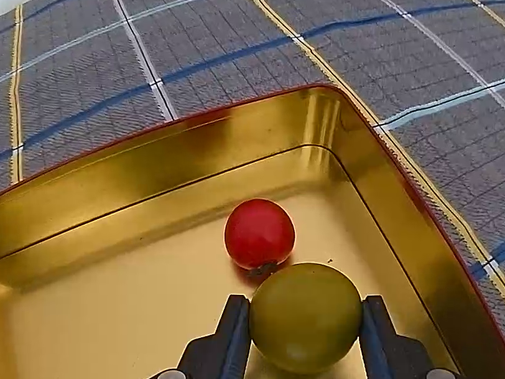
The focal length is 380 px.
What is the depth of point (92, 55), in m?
0.251
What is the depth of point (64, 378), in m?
0.142
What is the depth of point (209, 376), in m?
0.080
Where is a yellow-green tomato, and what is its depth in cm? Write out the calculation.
Location: (305, 318)
Edges: (305, 263), (305, 373)
Apparent span = 373 - 263 = 110 px
Real span: about 3.5 cm
Depth = focal length * real span / apparent span = 380 * 3.5 / 110 = 12.1 cm
